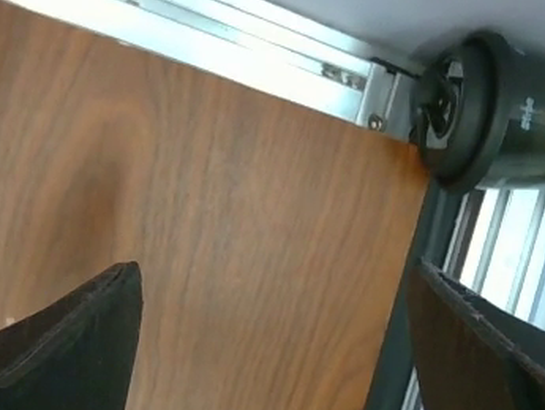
1. depth of pixel <218, 170>
[A] 15.4cm [B] 33.8cm
B
2. How much distance separates the camera from pixel <176, 159>?
[A] 33.0cm [B] 58.6cm
A
3. Please tell me the depth of pixel <251, 242> as seen from the camera.
[A] 16.4cm [B] 23.9cm [C] 34.7cm [D] 11.3cm
C
